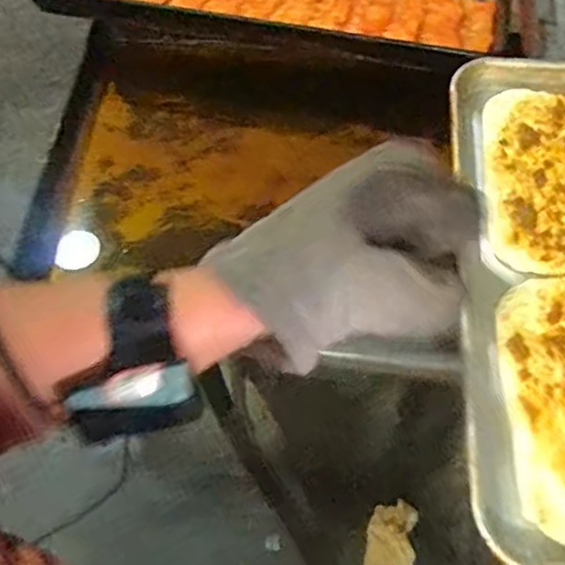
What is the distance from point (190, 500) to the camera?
1.39 meters

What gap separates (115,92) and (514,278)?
1.903ft

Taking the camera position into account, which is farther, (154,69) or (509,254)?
(154,69)

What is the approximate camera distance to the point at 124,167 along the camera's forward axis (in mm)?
809

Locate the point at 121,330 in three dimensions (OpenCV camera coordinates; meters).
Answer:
(-0.092, 0.026, 0.411)

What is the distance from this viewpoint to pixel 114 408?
38.7cm

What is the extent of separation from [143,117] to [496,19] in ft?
1.50

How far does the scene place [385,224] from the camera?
42.5cm

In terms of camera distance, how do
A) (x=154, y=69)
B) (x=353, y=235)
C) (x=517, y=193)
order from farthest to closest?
(x=154, y=69)
(x=517, y=193)
(x=353, y=235)

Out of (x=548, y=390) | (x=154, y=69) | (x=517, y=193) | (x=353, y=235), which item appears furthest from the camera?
(x=154, y=69)

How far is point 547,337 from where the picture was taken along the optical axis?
457 mm

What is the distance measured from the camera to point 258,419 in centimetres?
138.6

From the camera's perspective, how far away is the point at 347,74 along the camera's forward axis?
0.79 m

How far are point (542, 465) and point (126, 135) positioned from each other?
0.62 m

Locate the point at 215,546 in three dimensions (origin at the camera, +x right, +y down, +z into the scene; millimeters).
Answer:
(-120, 499, 1359)

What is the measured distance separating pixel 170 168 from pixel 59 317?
42.2 cm

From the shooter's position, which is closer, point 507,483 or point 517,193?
point 507,483

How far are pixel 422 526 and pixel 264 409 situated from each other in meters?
0.37

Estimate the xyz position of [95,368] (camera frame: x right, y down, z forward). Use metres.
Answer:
(-0.105, 0.048, 0.407)

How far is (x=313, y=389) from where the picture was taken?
1.37 meters

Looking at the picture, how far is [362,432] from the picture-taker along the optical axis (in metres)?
1.34

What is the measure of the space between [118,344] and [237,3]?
61.2 centimetres
